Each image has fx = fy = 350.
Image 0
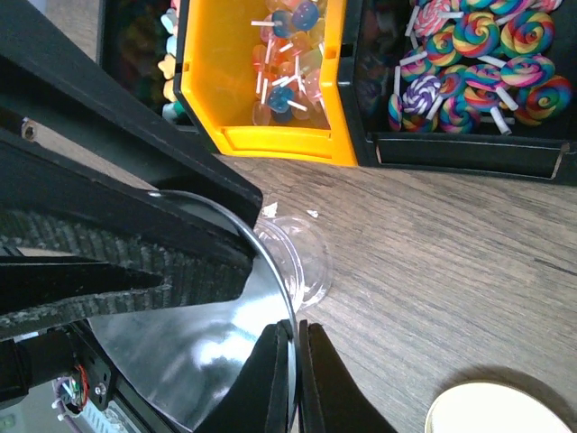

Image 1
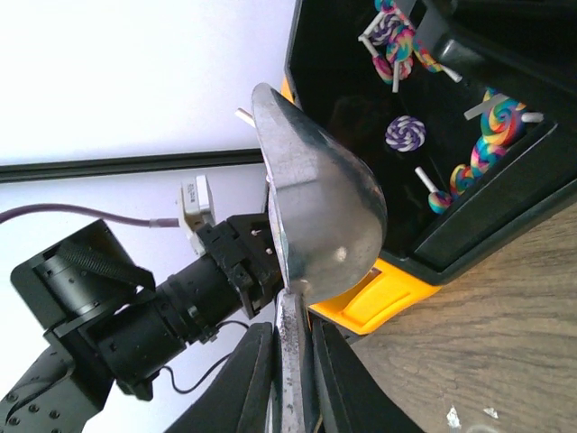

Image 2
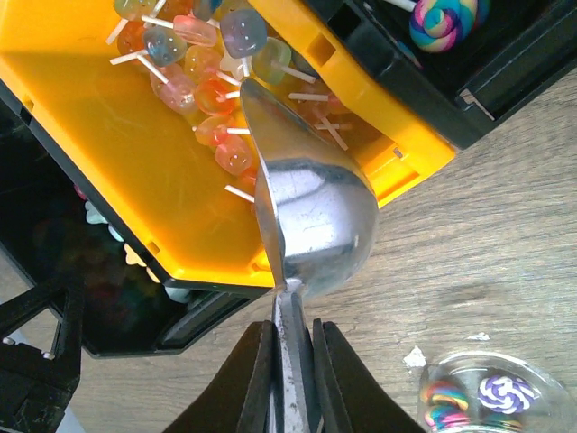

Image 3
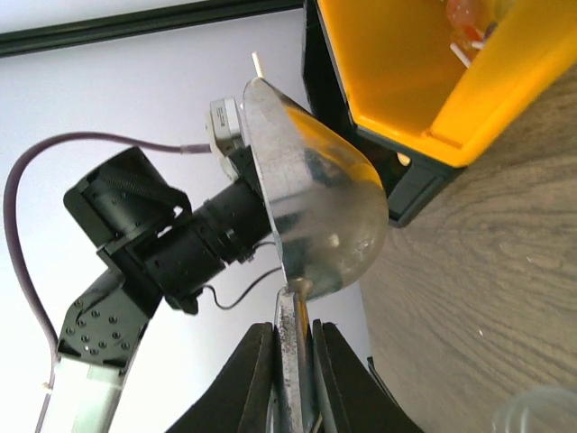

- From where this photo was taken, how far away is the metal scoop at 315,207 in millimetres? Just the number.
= 99
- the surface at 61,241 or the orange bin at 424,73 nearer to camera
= orange bin at 424,73
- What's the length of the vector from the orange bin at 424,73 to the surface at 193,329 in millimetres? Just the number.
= 631
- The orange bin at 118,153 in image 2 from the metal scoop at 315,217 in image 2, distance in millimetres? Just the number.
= 119
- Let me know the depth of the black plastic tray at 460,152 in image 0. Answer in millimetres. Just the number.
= 190
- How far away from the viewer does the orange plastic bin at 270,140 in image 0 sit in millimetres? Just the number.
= 255
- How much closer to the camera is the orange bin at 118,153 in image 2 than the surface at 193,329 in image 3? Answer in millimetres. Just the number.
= 517
